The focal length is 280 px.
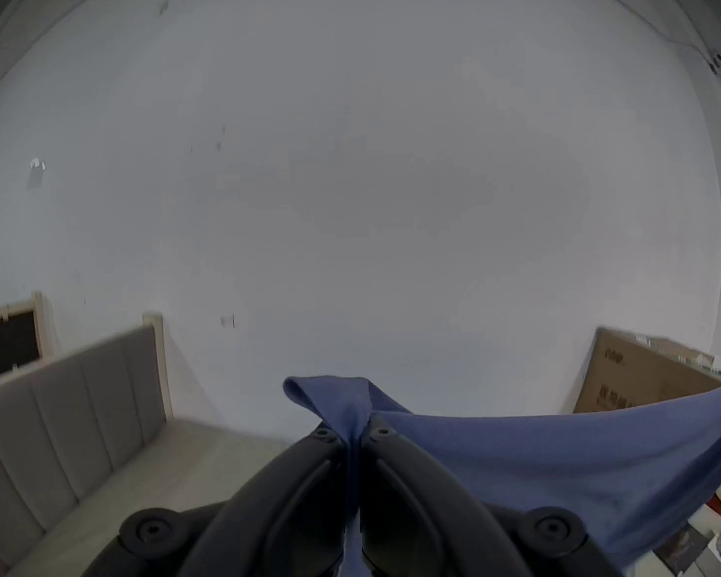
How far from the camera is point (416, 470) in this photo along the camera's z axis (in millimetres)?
69

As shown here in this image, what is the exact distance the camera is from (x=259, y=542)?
0.04 m

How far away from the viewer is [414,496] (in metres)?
0.06

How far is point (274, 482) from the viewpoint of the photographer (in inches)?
2.47
